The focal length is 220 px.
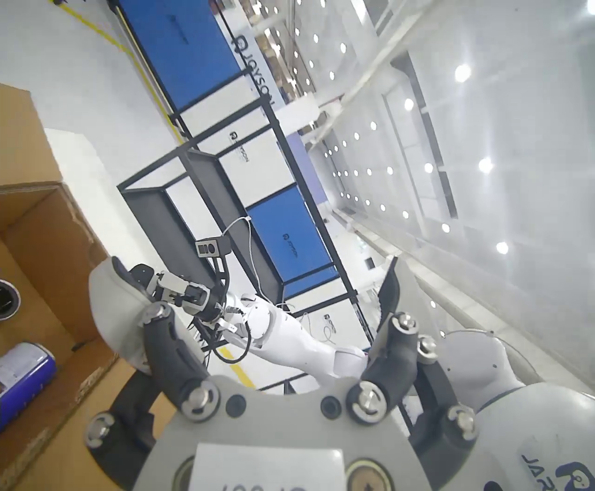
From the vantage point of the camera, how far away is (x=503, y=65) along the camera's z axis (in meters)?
2.55

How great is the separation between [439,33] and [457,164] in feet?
6.62

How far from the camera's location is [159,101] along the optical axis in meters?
2.59

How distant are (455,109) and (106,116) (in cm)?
461.2

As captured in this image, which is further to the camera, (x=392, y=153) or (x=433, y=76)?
(x=392, y=153)

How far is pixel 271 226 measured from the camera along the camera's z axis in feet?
10.22

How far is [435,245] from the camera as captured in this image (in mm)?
5204

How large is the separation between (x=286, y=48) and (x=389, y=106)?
2567 mm

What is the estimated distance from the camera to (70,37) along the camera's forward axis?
1501mm

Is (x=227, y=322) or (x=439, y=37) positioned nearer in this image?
(x=227, y=322)

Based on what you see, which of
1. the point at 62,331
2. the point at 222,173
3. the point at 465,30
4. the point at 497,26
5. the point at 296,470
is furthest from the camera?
the point at 465,30

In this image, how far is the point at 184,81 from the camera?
2.56 metres

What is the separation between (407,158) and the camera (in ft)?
14.92

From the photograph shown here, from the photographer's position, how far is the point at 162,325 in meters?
0.07

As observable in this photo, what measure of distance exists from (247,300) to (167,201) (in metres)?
0.99

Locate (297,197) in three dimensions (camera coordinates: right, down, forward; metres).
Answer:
(0.173, -0.699, 2.987)

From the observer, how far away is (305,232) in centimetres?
312.4

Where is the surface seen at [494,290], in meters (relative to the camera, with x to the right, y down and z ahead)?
(4.247, 0.822, 4.261)

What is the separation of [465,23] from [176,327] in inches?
186.15

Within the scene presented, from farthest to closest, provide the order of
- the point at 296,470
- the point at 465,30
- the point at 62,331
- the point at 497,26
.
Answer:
the point at 465,30 → the point at 497,26 → the point at 62,331 → the point at 296,470

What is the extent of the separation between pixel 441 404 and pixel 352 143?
21.034ft

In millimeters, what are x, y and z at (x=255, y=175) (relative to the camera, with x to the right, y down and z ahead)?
(-378, -960, 2900)

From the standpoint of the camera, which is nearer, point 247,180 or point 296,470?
point 296,470
